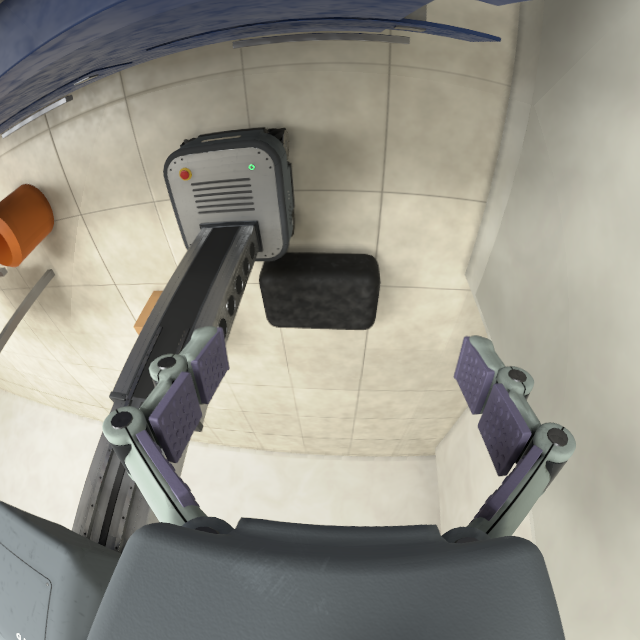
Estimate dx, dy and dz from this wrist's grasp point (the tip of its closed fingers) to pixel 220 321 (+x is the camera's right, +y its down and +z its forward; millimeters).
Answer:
(-258, -11, 624)

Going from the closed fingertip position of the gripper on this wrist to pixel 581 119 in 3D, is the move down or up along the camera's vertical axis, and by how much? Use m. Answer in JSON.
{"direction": "up", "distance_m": 0.497}

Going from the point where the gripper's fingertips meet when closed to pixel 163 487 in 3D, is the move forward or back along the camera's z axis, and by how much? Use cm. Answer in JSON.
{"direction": "back", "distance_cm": 7.5}

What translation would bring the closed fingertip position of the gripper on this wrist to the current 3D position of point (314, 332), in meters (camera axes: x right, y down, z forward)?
(-0.042, 0.057, 1.682)

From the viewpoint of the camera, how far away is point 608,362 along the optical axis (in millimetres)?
471

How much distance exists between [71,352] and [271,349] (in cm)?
202.8

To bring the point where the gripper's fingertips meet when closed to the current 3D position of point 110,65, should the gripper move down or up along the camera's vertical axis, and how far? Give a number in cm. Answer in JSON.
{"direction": "up", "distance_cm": 61.1}

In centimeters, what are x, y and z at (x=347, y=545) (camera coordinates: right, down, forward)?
(0.5, 3.9, 4.5)

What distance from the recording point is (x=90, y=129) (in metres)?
0.94

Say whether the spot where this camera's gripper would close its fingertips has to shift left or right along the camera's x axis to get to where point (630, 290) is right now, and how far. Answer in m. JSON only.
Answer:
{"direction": "right", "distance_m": 0.603}

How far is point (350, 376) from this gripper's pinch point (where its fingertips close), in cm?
204.4

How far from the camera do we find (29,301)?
137.1 cm

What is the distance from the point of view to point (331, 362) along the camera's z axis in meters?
2.03

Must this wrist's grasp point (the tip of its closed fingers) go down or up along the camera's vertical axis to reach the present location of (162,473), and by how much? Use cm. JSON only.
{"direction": "down", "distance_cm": 2.5}

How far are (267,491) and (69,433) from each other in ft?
10.35

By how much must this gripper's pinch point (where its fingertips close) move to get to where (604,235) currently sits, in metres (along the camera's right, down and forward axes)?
(0.611, -0.199, 0.338)

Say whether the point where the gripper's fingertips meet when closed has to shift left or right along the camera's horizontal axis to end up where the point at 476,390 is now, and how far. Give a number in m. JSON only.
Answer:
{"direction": "right", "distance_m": 0.051}

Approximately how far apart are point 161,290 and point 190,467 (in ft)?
8.59

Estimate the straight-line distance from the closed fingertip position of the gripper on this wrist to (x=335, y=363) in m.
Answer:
1.92

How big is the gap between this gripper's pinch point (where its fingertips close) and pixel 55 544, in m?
0.43
